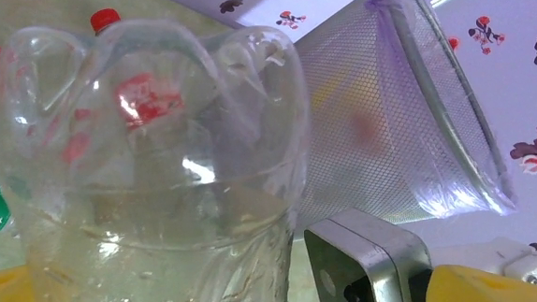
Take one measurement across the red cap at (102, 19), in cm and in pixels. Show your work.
Real size ≈ 2.9 cm
Opposite edges: (92, 25), (116, 11)
Size in pixels = sqrt((116 - 92)^2 + (25 - 11)^2) = 28 px
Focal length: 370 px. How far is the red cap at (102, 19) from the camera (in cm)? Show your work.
Depth = focal length * real size / size in pixels = 370 * 2.9 / 28 = 38.3 cm
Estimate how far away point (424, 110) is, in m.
0.27
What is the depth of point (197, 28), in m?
0.56
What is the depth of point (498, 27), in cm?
65.1
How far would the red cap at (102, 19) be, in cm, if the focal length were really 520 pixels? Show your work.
Depth = focal length * real size / size in pixels = 520 * 2.9 / 28 = 53.9 cm
